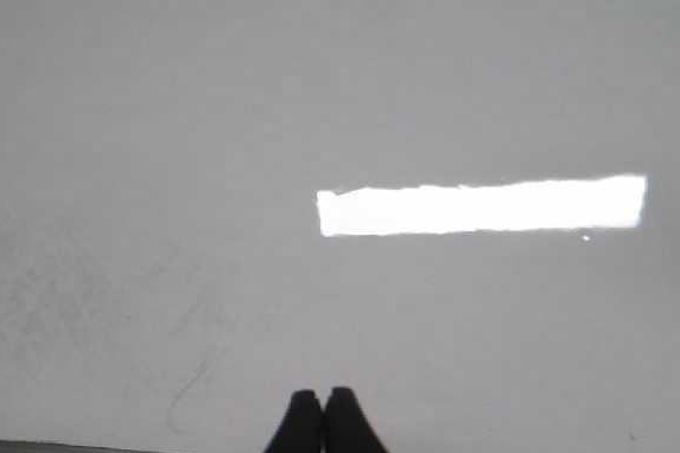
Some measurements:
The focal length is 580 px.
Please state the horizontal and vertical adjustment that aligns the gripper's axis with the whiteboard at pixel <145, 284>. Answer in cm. 9.8 to the left, then 4.9 down
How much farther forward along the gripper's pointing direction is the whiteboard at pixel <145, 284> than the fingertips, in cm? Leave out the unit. 20.4
